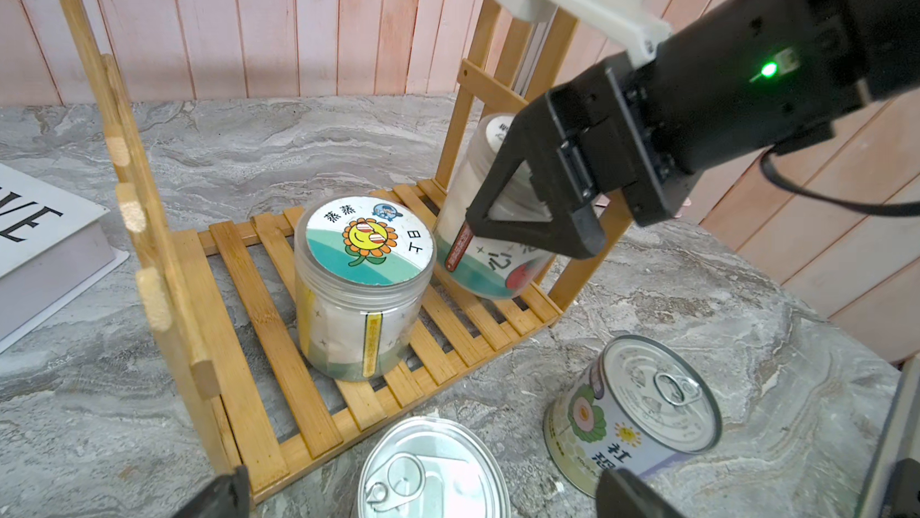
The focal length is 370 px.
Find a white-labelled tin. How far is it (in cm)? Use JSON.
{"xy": [636, 416], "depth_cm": 21.0}
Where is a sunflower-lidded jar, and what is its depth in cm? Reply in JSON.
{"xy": [363, 243], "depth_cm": 20.7}
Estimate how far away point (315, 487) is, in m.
0.221
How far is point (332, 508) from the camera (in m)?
0.216
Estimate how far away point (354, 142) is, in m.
0.487
